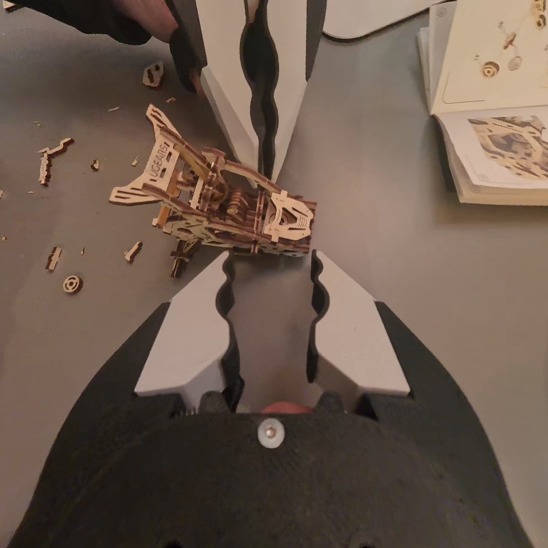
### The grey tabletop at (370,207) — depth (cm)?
17 centimeters

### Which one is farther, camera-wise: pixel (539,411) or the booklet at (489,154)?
the booklet at (489,154)

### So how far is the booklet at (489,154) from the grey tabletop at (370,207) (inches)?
3 inches

